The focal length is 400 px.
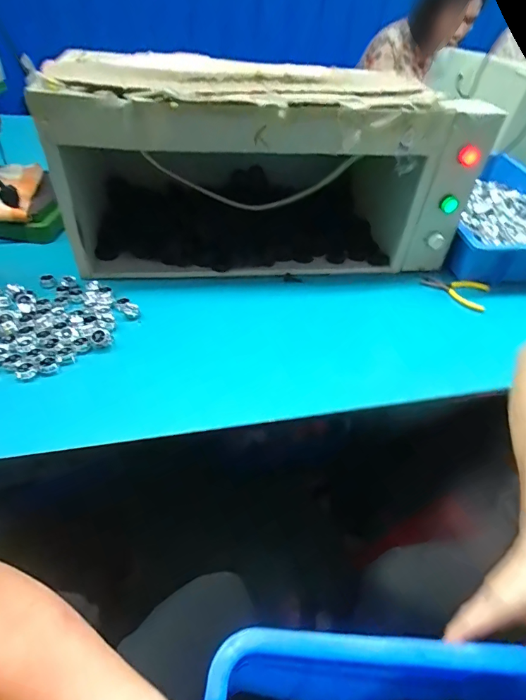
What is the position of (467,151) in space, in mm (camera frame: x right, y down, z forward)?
(341, -330, 657)

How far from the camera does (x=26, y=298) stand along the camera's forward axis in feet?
2.133

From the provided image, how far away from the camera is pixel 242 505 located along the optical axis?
1.099m

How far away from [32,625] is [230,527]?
867 mm

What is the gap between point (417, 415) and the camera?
3.425 feet

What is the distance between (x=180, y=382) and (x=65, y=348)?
205 millimetres

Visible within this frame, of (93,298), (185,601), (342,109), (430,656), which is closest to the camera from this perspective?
(430,656)

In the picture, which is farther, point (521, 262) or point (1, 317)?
point (521, 262)

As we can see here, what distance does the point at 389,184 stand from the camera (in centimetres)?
79.6

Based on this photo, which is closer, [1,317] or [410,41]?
[1,317]

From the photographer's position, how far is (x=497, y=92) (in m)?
1.048

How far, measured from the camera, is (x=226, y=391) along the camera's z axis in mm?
748

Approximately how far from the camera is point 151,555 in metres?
1.041

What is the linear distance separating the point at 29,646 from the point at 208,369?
49.4cm

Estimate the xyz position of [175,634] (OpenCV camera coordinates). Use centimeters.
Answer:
(-10.9, 35.4, 49.1)

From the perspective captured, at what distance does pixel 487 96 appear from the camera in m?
1.041

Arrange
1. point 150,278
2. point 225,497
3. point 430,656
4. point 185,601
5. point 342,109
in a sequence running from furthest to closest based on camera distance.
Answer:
1. point 225,497
2. point 150,278
3. point 342,109
4. point 185,601
5. point 430,656

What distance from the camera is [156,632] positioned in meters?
0.494

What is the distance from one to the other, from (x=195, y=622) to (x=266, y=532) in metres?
0.624

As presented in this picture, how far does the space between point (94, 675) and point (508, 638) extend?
0.380 m

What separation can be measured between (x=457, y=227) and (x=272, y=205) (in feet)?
1.187

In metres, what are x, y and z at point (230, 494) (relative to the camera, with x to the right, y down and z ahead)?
(-0.091, 0.397, 1.089)

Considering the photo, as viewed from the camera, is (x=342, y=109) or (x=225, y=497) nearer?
(x=342, y=109)
